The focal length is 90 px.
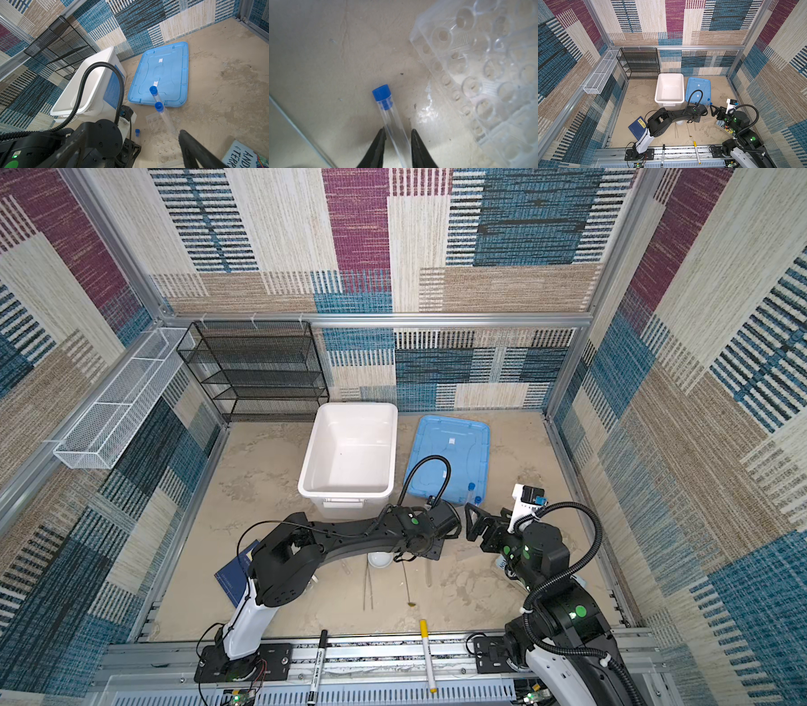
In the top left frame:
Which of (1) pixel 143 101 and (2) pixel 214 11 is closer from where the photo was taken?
(1) pixel 143 101

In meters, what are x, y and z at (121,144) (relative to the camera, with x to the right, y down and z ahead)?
(-0.020, 0.096, 0.158)

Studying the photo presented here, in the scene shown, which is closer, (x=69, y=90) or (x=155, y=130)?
(x=155, y=130)

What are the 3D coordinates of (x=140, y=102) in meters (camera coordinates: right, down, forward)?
(0.031, 0.076, 0.401)

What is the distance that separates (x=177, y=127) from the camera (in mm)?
289

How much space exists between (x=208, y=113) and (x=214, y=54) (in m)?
0.236

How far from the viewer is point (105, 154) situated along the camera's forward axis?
0.425 feet

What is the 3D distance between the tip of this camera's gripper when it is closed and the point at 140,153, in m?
0.258

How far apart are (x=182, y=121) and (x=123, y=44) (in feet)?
1.797

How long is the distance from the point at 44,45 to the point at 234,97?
33.69 inches

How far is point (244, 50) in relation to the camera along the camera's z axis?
32.6cm

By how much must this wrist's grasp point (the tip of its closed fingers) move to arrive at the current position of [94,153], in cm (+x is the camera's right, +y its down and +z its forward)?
(-5.0, 3.7, 3.1)

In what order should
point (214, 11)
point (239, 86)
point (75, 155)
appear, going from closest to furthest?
point (75, 155) < point (239, 86) < point (214, 11)

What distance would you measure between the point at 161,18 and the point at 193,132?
1.689 feet

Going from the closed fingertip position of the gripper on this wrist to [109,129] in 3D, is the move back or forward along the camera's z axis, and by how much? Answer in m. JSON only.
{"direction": "forward", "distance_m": 0.067}

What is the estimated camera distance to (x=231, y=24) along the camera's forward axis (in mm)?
416

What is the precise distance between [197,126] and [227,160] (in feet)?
0.266

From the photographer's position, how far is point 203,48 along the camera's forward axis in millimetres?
411

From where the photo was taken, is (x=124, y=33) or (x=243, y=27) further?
(x=124, y=33)

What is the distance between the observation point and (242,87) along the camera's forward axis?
10.62 inches

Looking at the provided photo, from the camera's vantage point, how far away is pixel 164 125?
309 millimetres

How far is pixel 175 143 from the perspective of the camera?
0.269 meters

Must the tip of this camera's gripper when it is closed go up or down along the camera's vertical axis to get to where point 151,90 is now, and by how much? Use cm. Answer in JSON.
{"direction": "up", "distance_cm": 3.5}

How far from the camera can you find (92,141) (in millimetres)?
129

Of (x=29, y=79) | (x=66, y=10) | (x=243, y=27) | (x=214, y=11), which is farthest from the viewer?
(x=29, y=79)

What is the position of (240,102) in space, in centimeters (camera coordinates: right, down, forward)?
(28.9, 4.9, 25.3)

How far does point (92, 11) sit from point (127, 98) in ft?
1.604
